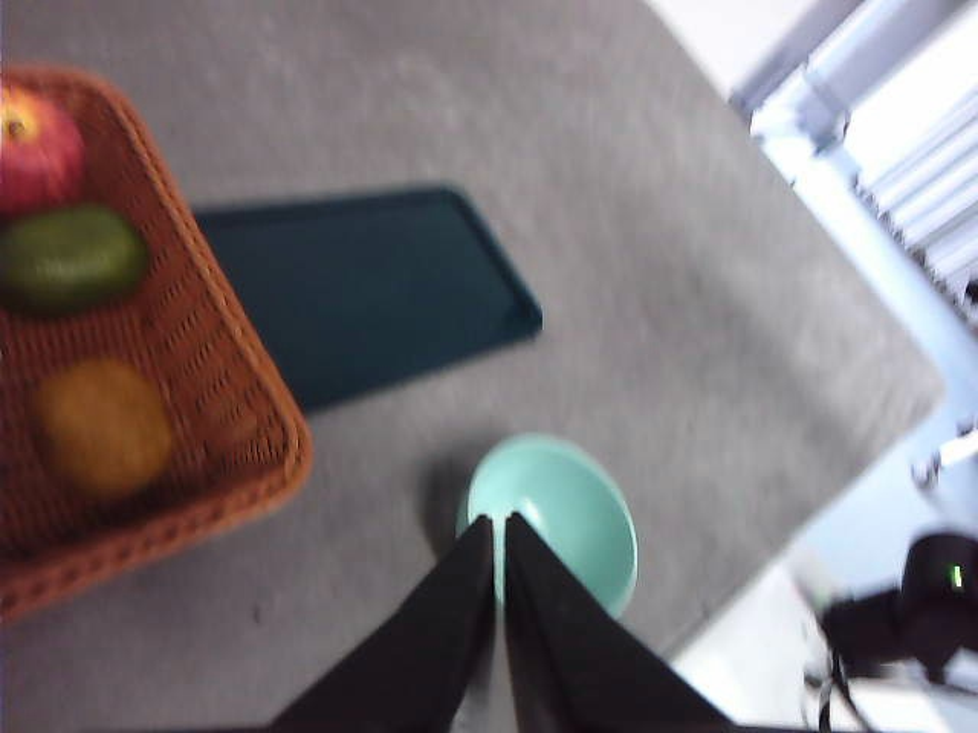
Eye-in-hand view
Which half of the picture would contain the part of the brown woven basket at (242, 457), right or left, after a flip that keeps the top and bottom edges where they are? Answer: Right
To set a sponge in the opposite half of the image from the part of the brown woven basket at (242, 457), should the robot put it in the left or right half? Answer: Right
